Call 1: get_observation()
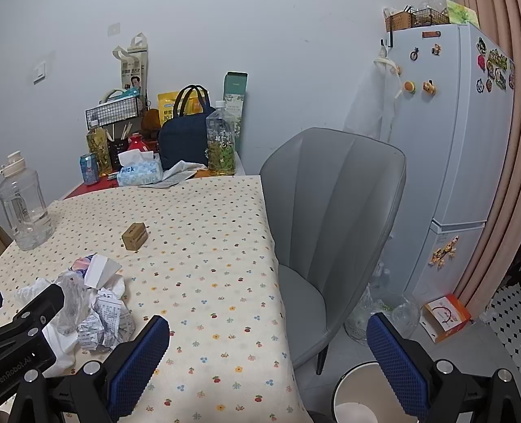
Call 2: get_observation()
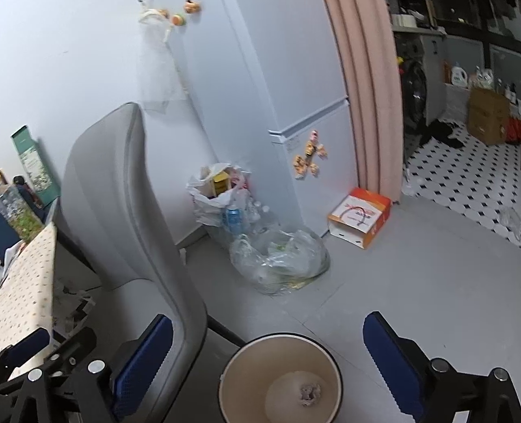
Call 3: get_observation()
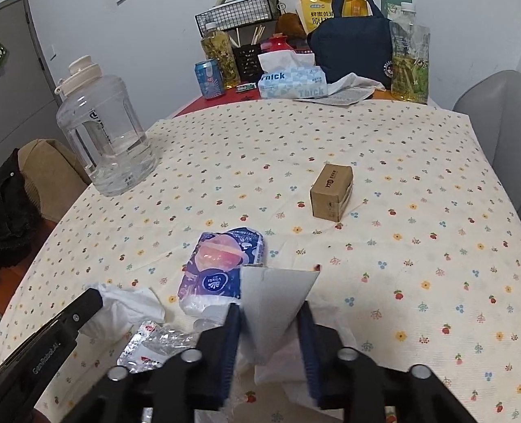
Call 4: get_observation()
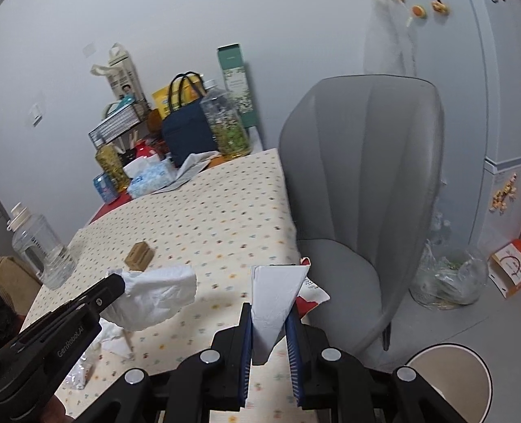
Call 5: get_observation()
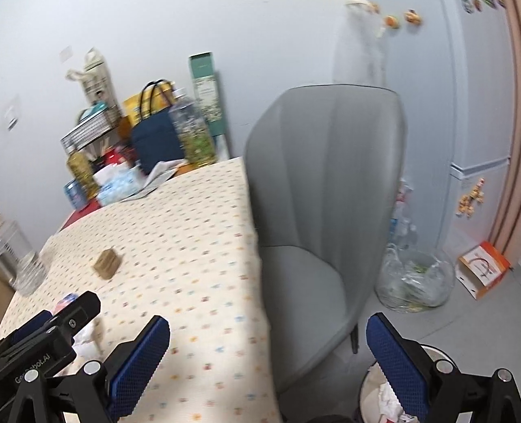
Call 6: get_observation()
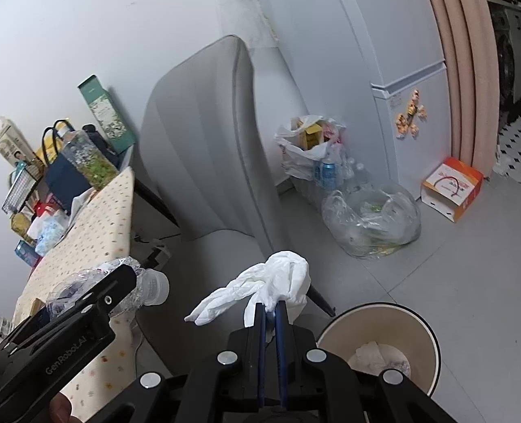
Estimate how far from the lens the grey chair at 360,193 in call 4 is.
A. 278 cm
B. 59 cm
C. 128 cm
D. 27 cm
B
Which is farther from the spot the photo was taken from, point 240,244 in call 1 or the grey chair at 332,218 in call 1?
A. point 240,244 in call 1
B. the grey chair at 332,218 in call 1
B
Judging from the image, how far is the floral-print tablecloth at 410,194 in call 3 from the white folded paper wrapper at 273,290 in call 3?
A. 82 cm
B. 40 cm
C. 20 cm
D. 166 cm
C
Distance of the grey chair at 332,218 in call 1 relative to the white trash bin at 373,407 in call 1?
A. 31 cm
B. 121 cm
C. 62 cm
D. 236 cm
C
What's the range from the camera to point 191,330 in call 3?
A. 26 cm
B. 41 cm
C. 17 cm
C
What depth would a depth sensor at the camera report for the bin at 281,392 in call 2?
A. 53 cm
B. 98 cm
A
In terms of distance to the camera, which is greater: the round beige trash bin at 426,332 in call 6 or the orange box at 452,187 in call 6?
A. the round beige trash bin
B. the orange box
B
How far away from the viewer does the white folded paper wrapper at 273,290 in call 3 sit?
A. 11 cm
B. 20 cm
A
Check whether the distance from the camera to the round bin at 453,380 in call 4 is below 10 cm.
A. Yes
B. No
B
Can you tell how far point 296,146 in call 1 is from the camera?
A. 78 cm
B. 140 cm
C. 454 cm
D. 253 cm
A
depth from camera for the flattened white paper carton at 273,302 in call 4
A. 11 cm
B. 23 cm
A
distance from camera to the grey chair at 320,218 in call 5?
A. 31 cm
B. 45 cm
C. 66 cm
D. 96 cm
C
